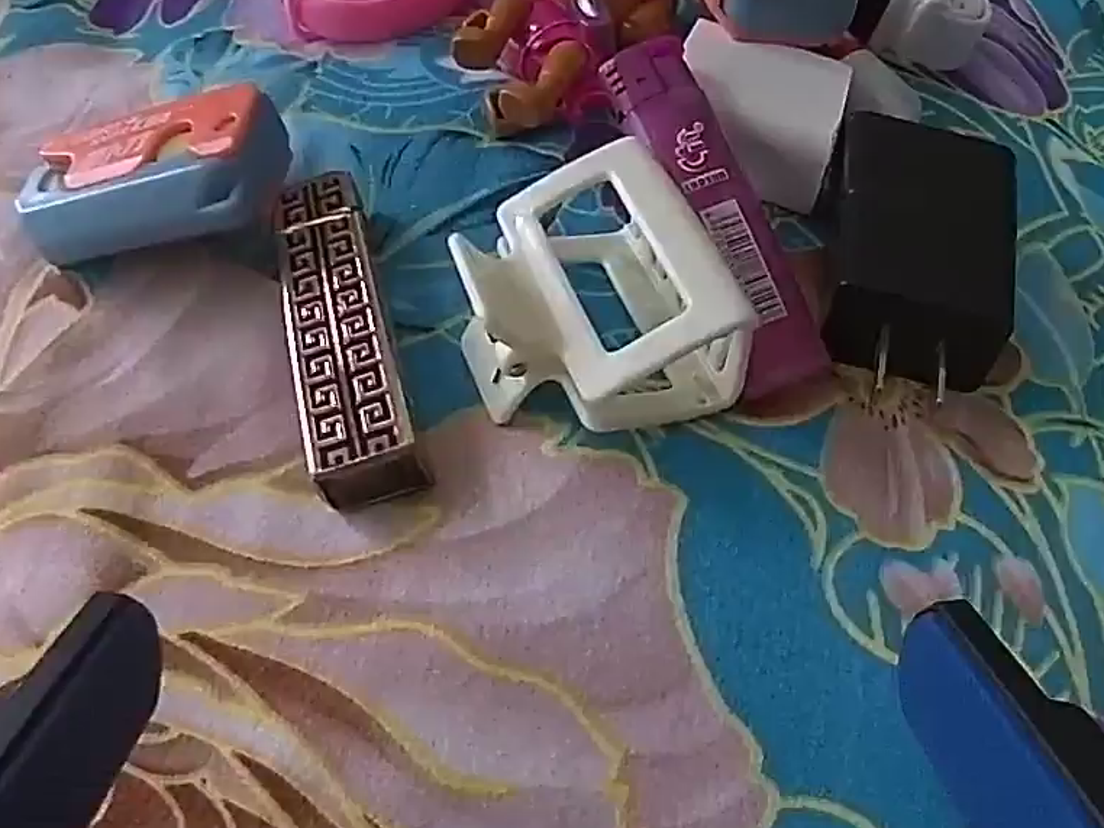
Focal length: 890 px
Input: Scanning this image right to left, as in Arabic, would you reach the patterned bronze case at (358,433) after or before the centre?
Output: after
Input: For a loop over y counting down from height-1 in top-left-origin pixel coordinates, which is reached first, the purple lighter at (655,100) or the white clip at (526,335)?
Output: the white clip
